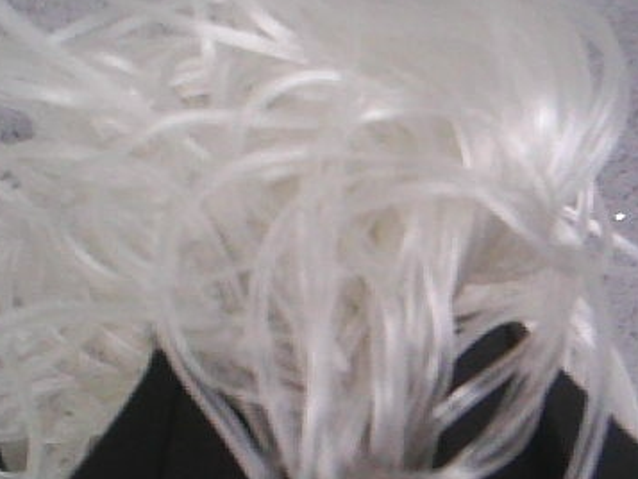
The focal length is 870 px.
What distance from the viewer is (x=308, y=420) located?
0.091 m

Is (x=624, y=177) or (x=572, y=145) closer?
(x=572, y=145)

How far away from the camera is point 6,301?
160 mm

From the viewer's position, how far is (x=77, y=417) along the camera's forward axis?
153 millimetres

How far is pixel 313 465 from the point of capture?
89 mm

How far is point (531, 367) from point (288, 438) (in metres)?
0.026

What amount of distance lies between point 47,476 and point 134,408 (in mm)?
80

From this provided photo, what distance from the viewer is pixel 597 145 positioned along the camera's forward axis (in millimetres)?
106

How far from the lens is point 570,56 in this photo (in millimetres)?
110

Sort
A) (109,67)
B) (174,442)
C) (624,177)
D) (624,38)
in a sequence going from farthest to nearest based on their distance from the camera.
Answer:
(624,38)
(624,177)
(109,67)
(174,442)

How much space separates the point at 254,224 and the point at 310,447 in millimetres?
28

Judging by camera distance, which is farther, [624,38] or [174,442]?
[624,38]

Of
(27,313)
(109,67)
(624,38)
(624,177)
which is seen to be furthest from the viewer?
(624,38)

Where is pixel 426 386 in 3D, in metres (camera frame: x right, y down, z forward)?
(0.011, 0.015, 0.092)

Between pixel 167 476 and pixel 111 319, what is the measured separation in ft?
0.153

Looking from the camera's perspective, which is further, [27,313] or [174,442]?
[27,313]

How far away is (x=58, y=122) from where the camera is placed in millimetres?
121

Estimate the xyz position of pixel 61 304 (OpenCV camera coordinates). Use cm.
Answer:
(-3.8, 0.9, 13.2)

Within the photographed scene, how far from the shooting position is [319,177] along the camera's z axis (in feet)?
0.332

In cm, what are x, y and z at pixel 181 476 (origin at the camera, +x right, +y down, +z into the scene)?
(-1.3, 2.2, 8.4)

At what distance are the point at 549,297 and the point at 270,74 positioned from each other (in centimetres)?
4.4

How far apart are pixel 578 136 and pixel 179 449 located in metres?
0.058

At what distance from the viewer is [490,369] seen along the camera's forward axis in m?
0.092
